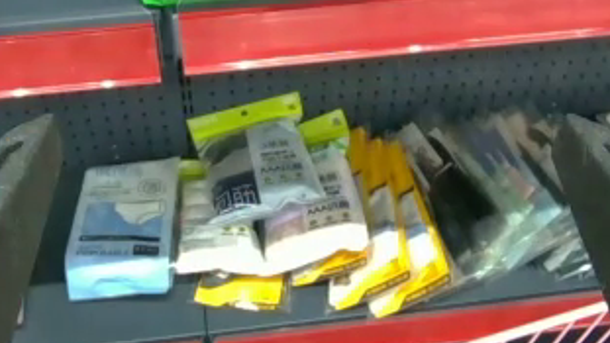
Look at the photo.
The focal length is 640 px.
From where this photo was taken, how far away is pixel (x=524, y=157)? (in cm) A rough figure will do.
Looks like 92 cm.

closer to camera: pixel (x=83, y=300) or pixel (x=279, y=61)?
Pixel (x=279, y=61) is nearer.

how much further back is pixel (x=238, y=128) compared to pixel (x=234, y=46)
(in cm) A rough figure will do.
43 cm, approximately.

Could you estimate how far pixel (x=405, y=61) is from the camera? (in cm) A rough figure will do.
It's about 87 cm away.

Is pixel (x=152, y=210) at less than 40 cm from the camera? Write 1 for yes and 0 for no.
0

